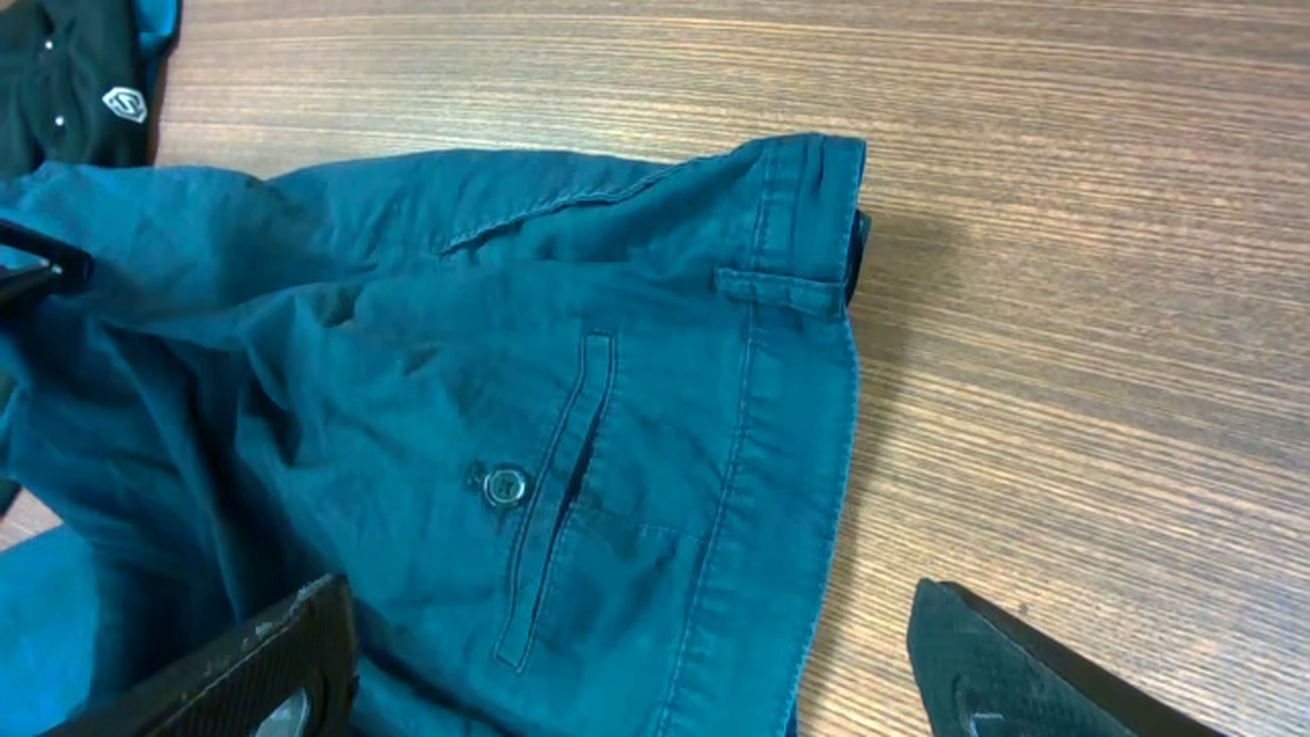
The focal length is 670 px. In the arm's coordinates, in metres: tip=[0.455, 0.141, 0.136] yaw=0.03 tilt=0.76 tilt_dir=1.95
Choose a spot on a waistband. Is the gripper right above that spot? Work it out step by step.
Waistband: at (805, 226)
Where the gripper would land: (774, 578)
Offset right in the picture ≈ 0.018 m
Offset up in the picture ≈ 0.111 m
Picture right, in the arm's axes = (cos(yaw), sin(yaw)) = (cos(0.03), sin(0.03)) = (1.000, 0.030)
Picture up, in the arm's axes = (-sin(yaw), cos(yaw)) = (-0.030, 1.000)
Move = offset right × picture right + offset up × picture up = 0.018 × (1.000, 0.030) + 0.111 × (-0.030, 1.000) = (0.015, 0.112) m
New position = tip + move = (0.455, 0.141) + (0.015, 0.112) = (0.470, 0.253) m
Distance to move = √(0.015² + 0.112²) = 0.113 m
Lined up (within 0.02 m)? 0.113 ≥ 0.02, so no
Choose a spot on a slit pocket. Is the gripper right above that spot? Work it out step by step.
Slit pocket: at (574, 471)
Where the gripper would land: (774, 578)
Offset right in the picture ≈ -0.071 m
Offset up in the picture ≈ 0.037 m
Picture right, in the arm's axes = (cos(yaw), sin(yaw)) = (cos(0.03), sin(0.03)) = (1.000, 0.030)
Picture up, in the arm's axes = (-sin(yaw), cos(yaw)) = (-0.030, 1.000)
Move = offset right × picture right + offset up × picture up = -0.071 × (1.000, 0.030) + 0.037 × (-0.030, 1.000) = (-0.072, 0.035) m
New position = tip + move = (0.455, 0.141) + (-0.072, 0.035) = (0.383, 0.176) m
Distance to move = √((-0.072)² + 0.035²) = 0.080 m
Lined up (within 0.02 m)? 0.080 ≥ 0.02, so no
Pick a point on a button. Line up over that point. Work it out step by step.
Button: at (502, 486)
Where the gripper would land: (774, 578)
Offset right in the picture ≈ -0.099 m
Offset up in the picture ≈ 0.032 m
Picture right, in the arm's axes = (cos(yaw), sin(yaw)) = (cos(0.03), sin(0.03)) = (1.000, 0.030)
Picture up, in the arm's axes = (-sin(yaw), cos(yaw)) = (-0.030, 1.000)
Move = offset right × picture right + offset up × picture up = -0.099 × (1.000, 0.030) + 0.032 × (-0.030, 1.000) = (-0.100, 0.029) m
New position = tip + move = (0.455, 0.141) + (-0.100, 0.029) = (0.355, 0.170) m
Distance to move = √((-0.100)² + 0.029²) = 0.104 m
Lined up already (within 0.02 m)? 0.104 ≥ 0.02, so no
